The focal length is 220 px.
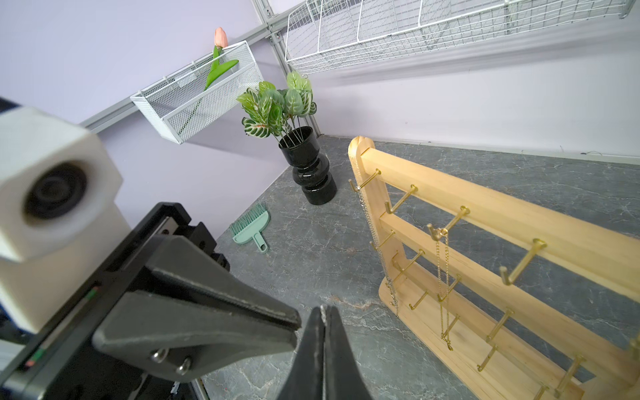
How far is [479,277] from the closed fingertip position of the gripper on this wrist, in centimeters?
17.2

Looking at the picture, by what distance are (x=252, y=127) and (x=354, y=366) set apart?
0.464 metres

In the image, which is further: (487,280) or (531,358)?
(531,358)

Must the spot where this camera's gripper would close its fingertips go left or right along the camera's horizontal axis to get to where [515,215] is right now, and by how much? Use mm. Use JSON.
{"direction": "right", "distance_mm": 111}

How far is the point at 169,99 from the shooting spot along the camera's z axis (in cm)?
55.9

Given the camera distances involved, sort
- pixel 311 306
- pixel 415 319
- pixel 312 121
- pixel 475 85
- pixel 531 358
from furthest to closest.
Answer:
pixel 312 121
pixel 475 85
pixel 311 306
pixel 415 319
pixel 531 358

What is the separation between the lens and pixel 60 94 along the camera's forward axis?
445 millimetres

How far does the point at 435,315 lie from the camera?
0.335 meters

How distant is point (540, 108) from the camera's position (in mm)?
444

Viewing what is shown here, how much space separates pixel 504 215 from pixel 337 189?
50.6 centimetres

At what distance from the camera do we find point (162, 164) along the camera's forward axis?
1.915 ft

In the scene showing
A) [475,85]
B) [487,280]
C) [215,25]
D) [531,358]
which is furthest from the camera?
[215,25]

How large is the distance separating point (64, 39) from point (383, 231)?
68.5 cm

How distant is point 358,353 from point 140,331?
0.343m

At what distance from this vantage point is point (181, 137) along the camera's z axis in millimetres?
494

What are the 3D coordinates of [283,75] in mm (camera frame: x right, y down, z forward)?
(-138, -398, 805)

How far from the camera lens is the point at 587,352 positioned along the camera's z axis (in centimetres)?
14.3

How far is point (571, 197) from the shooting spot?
0.390m

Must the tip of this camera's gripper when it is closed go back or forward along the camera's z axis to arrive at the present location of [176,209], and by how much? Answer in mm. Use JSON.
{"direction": "forward", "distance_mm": 50}

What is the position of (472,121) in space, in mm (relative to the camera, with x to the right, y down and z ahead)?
(361, -162, 536)

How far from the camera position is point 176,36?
22.10 inches

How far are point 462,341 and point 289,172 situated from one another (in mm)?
632

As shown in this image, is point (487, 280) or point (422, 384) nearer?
point (487, 280)

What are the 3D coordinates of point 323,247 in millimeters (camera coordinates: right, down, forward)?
(5, 114, 512)

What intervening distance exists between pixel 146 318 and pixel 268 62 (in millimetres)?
817

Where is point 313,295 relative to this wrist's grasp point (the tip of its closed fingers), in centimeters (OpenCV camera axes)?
(-1.6, 13.5, 34.6)

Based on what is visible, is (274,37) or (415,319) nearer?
(415,319)
